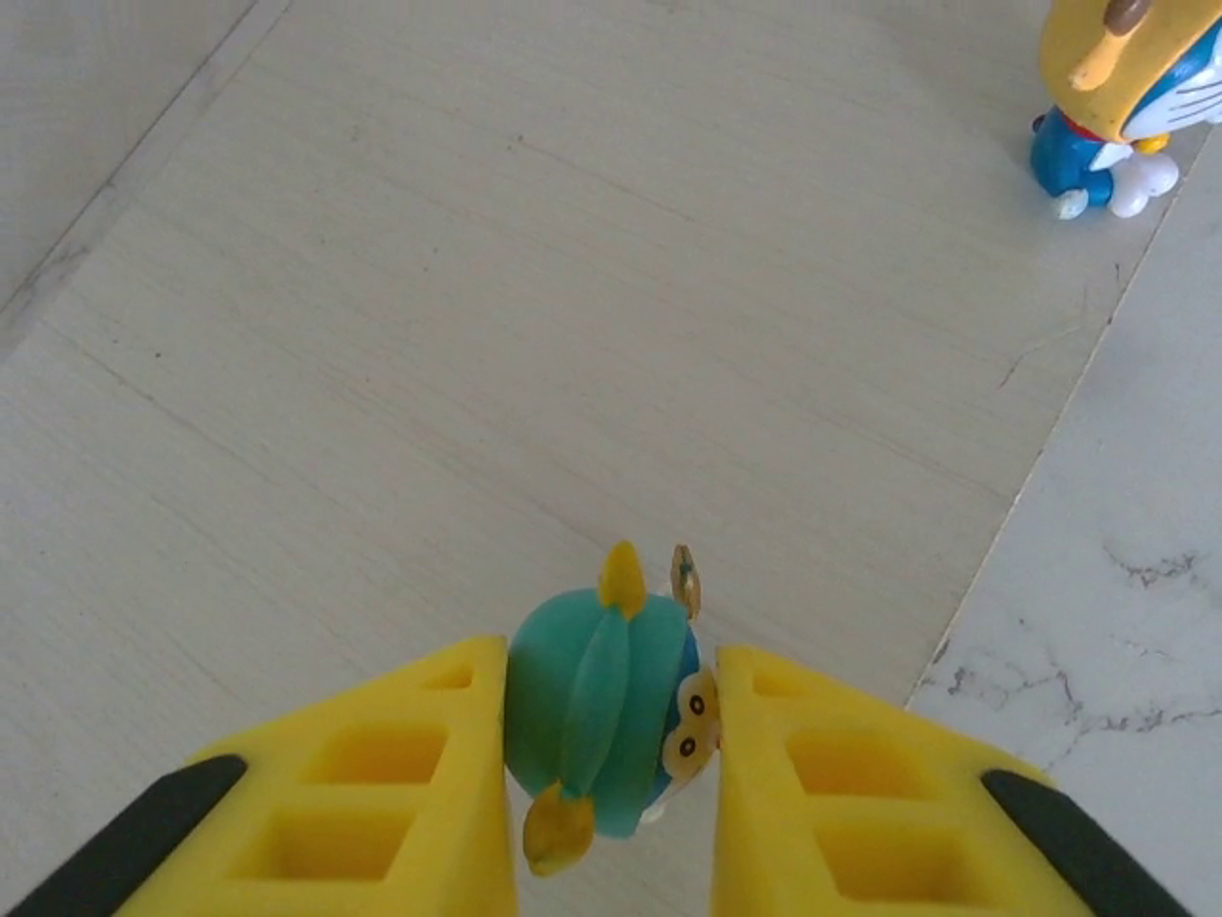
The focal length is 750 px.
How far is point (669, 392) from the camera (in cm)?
13.8
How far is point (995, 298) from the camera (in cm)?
13.2
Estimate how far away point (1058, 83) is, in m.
0.110
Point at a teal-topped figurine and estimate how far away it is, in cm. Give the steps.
Position in the image: (613, 717)
Edges: (588, 589), (629, 836)
Size in pixels = √((629 − 588)² + (836 − 589)²) = 250 px
Real size ≈ 2.8 cm
Depth = focal length × real size ÷ size in pixels = 750 × 2.8 ÷ 250 = 8.4 cm
